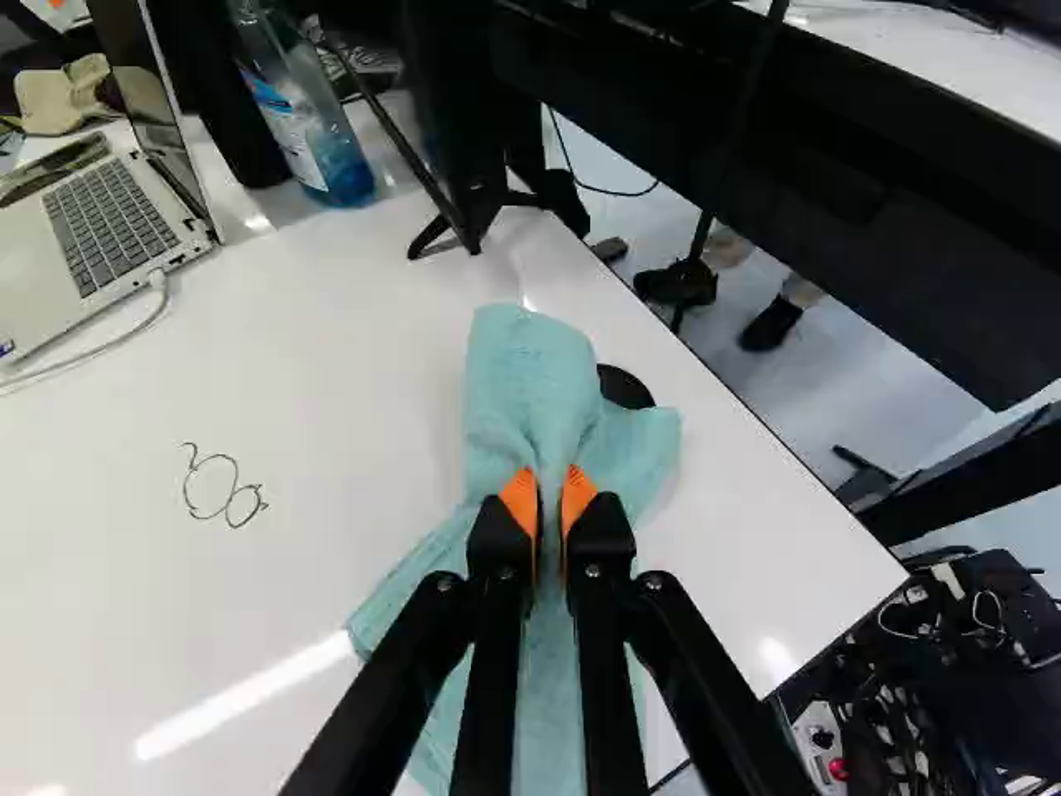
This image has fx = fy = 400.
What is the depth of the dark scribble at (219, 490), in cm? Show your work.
Actual size ≈ 4.5 cm
Edges: (210, 520), (231, 456)
Size in pixels = √((231 − 210)² + (520 − 456)²) = 67 px
Depth = focal length × actual size / size in pixels = 400 × 4.5 / 67 = 26.9 cm
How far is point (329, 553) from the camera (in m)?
0.25
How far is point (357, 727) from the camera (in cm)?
8.6
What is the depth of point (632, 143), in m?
0.45
